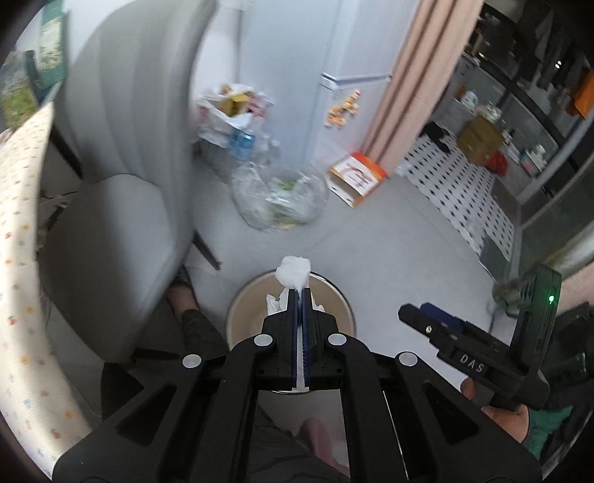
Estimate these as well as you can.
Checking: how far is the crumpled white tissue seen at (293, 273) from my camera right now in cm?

13.5 cm.

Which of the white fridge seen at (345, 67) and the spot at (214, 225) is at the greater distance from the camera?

The spot at (214, 225).

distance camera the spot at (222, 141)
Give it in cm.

83.0 cm.

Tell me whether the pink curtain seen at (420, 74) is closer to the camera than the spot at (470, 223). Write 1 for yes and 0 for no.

1

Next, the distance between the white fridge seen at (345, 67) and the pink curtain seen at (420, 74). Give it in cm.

42.8 cm.

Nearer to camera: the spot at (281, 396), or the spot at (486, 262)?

The spot at (281, 396).

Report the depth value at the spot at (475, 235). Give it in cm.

119.9 cm.

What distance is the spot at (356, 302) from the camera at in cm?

87.1 cm.

